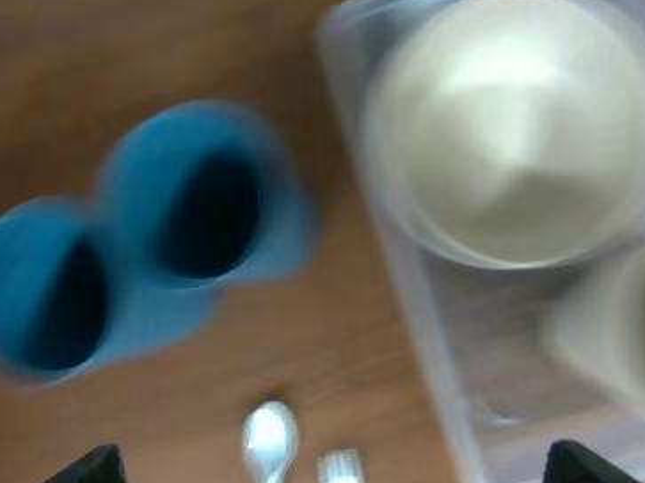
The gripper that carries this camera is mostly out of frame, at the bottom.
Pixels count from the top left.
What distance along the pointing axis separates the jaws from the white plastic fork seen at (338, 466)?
25.3 centimeters
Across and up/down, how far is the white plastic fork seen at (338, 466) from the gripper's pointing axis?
0.4 centimeters to the left and 25.1 centimeters down
